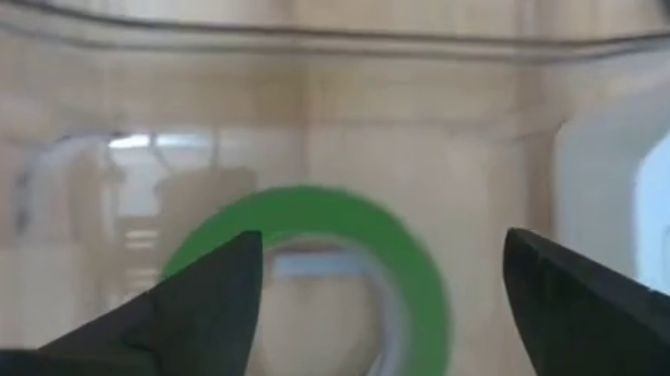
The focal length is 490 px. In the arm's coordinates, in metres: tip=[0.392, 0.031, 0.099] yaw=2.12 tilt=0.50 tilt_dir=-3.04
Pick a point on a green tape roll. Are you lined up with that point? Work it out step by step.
Green tape roll: at (318, 290)
Going straight down, the gripper lands at: (317, 230)
Gap right in the picture ≈ 0.004 m
Gap up in the picture ≈ -0.027 m
Picture right, in the arm's axes = (cos(yaw), sin(yaw)) = (cos(2.12), sin(2.12)) = (-0.522, 0.853)
Picture up, in the arm's axes = (-sin(yaw), cos(yaw)) = (-0.853, -0.522)
Move = gap right × picture right + gap up × picture up = 0.004 × (-0.522, 0.853) + (-0.027) × (-0.853, -0.522) = (0.021, 0.018) m
Goal = tip + move = (0.392, 0.031) + (0.021, 0.018) = (0.413, 0.049) m
Distance to move = √(0.021² + 0.018²) = 0.028 m
Lined up (within 0.02 m)? 0.028 ≥ 0.02, so no
